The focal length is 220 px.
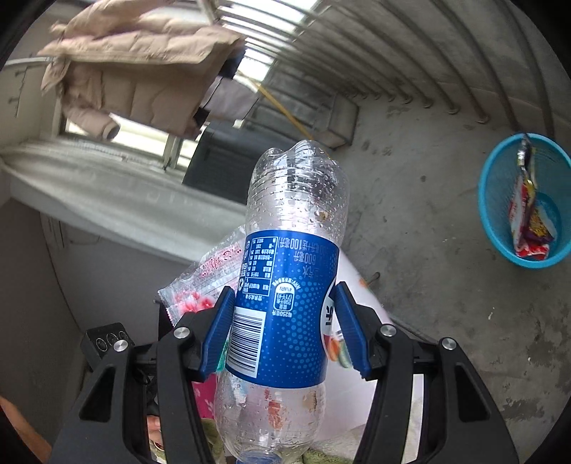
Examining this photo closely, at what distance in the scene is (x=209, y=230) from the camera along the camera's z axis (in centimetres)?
114.4

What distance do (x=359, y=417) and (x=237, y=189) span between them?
1183 millimetres

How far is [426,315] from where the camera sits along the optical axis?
540 mm

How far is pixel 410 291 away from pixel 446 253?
0.174 m

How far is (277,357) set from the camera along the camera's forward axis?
91 mm

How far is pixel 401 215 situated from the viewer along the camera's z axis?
0.760 m

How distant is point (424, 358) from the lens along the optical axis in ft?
0.206

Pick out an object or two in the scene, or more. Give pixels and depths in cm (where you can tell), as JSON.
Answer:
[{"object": "basket", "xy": [500, 228]}, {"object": "bottle", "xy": [289, 286], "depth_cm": 10.1}]

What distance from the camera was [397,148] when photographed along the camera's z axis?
0.858 metres

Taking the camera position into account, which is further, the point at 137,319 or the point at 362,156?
the point at 137,319

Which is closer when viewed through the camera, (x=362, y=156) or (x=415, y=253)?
(x=415, y=253)

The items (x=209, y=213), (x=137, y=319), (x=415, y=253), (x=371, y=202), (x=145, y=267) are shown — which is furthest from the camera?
(x=137, y=319)

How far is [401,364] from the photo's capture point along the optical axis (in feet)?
0.186

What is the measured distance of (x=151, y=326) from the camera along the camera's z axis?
2.493m

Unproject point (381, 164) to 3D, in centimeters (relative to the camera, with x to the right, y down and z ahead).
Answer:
(46.8, -34.3, 94.1)

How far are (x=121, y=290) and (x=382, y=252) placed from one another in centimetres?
276.4

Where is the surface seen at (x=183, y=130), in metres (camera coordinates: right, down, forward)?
(-0.432, -0.461, 0.807)

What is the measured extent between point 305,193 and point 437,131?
89.8 centimetres
